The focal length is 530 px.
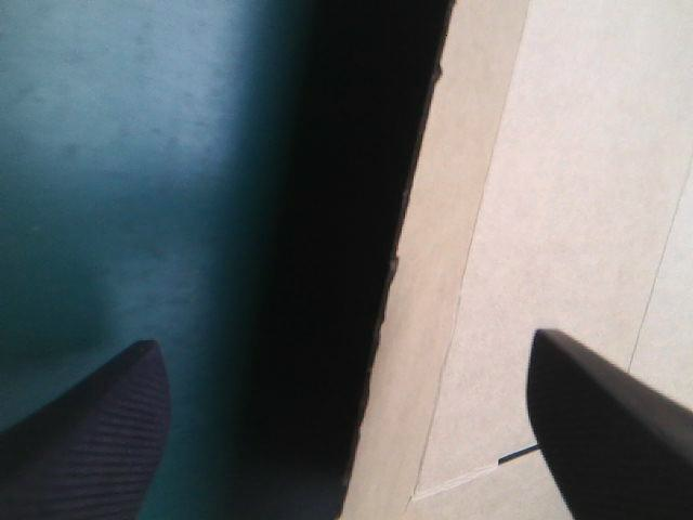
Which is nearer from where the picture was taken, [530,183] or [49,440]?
[49,440]

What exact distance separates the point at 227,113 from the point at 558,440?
11.4 cm

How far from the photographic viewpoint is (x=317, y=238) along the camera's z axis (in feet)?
0.584

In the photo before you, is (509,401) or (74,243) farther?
(509,401)

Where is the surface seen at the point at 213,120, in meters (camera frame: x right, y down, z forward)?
(-0.035, -0.031, 0.149)

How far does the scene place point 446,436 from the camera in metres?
0.251

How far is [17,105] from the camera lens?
12.1cm

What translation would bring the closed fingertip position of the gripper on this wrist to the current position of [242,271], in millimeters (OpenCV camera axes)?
(-32, -20, 45)

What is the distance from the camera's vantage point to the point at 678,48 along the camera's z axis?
0.291m

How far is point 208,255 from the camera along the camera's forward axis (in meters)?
0.157

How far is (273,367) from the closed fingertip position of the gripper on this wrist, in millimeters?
67

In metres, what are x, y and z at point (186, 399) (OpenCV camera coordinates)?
(-0.047, 0.051, 0.164)

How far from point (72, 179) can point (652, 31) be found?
0.908ft

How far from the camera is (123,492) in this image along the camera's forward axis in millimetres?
98

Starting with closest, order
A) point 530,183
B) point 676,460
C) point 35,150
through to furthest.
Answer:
point 676,460, point 35,150, point 530,183

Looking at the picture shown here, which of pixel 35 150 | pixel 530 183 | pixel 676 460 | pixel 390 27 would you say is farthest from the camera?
pixel 530 183

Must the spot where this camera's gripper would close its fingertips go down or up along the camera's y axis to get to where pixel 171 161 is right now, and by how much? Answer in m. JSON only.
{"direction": "up", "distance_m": 0.051}

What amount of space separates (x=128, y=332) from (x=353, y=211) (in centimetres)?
8.0

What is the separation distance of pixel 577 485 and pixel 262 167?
0.368 ft

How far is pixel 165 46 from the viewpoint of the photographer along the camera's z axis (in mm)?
136

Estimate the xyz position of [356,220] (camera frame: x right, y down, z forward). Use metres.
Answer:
(0.005, -0.004, 0.184)

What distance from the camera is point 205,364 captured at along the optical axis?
0.165m

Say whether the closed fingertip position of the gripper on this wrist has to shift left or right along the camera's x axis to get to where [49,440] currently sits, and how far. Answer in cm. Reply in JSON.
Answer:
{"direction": "left", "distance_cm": 4.4}

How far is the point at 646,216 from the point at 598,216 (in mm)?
55

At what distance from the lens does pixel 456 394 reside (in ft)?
0.813

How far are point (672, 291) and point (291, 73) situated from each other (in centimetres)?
33.1

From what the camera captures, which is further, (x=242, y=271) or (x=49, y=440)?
(x=242, y=271)
